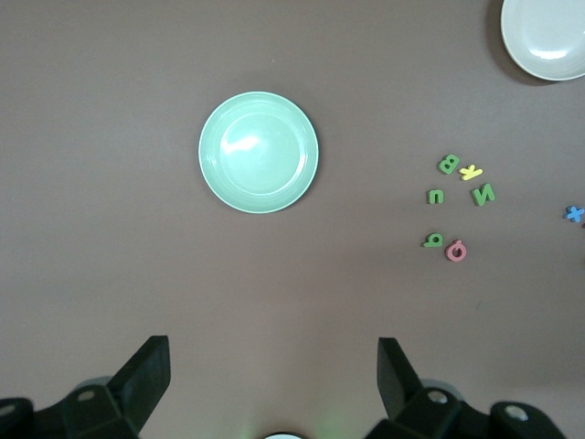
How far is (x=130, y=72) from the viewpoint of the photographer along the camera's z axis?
0.595 meters

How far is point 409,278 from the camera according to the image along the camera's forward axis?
647 mm

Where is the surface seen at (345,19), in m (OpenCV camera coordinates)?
(0.083, -0.334, 0.577)

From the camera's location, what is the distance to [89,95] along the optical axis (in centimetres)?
60.2

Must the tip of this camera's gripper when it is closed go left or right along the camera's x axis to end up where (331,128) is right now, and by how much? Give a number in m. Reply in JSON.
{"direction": "right", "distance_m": 0.072}

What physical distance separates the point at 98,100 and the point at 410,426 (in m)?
0.685

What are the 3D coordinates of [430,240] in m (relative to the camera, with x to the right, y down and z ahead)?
(0.239, 0.030, 0.629)

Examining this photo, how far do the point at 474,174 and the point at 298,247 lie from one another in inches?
13.07

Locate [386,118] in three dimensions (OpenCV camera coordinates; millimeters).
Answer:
(154, -179, 601)

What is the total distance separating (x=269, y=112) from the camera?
0.598 m

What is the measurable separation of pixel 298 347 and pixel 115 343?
351mm

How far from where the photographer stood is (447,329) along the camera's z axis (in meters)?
0.662

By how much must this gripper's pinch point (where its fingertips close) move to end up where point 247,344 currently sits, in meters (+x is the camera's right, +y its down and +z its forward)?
(-0.081, 0.168, 0.508)

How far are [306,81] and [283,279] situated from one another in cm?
34.7

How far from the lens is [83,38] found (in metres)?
0.588

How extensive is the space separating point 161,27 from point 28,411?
631mm

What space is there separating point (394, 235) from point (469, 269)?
153 mm

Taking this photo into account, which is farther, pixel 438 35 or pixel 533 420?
pixel 438 35

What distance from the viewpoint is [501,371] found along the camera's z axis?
0.674m

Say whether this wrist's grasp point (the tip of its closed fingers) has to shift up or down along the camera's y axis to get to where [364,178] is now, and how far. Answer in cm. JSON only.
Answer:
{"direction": "up", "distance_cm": 14.0}

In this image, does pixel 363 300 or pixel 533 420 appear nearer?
pixel 533 420

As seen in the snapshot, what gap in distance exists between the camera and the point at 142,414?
0.124 m

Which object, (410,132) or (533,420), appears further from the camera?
(410,132)

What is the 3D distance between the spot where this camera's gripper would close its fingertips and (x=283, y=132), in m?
0.490

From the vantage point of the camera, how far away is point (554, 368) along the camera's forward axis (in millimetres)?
671
